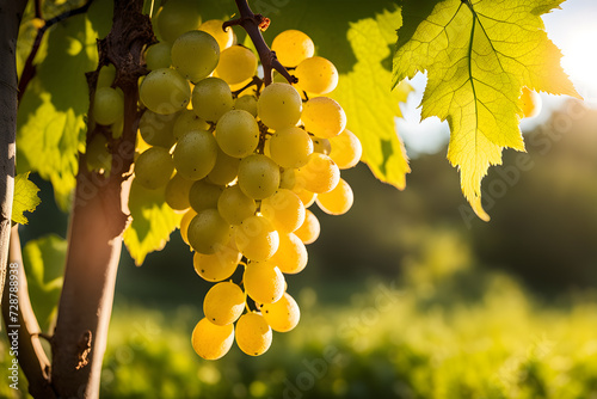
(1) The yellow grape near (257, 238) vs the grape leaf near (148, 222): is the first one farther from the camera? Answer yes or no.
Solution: No.
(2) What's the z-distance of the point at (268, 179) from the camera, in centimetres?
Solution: 29.2 cm.
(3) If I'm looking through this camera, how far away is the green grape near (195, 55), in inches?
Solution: 11.7 in.
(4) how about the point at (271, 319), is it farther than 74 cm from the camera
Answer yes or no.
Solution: No.
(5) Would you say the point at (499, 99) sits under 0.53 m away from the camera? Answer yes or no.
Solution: Yes.
